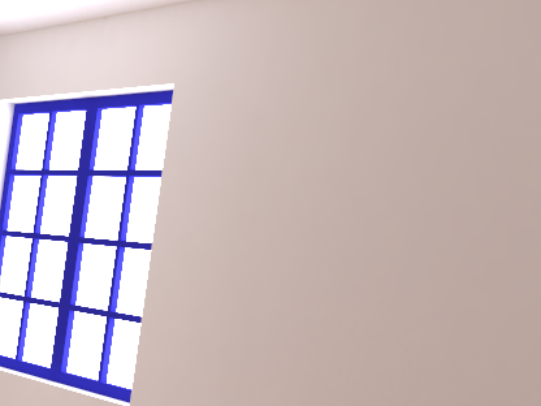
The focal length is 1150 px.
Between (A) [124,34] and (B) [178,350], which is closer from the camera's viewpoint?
(B) [178,350]

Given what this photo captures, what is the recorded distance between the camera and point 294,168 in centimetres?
443

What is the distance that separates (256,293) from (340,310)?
49 cm

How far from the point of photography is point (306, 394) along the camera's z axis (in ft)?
13.7

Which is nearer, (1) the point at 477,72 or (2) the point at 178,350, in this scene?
(1) the point at 477,72

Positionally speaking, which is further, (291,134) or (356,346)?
(291,134)

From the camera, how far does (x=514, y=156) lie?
359cm

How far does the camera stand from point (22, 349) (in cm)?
614

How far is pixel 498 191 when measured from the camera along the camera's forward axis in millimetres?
3615

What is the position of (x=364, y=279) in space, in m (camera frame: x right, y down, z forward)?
(0.33, 0.27, 4.02)

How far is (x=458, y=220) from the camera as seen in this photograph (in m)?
3.73

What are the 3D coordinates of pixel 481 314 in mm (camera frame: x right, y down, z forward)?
(665, 348, 3580)

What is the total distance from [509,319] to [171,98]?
7.74 ft

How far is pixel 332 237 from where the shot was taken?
13.8 feet

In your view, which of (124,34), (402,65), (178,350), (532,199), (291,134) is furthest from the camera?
(124,34)

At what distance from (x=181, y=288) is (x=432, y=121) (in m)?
1.49

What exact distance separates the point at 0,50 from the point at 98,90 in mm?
1164

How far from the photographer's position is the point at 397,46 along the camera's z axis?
410 cm

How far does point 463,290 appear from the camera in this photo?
12.0 ft

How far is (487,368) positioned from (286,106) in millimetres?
1471

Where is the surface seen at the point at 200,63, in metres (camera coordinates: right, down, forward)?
(-0.29, -0.59, 5.04)

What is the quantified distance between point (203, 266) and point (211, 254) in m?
0.07

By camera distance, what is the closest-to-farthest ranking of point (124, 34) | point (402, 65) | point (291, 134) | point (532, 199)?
point (532, 199) → point (402, 65) → point (291, 134) → point (124, 34)
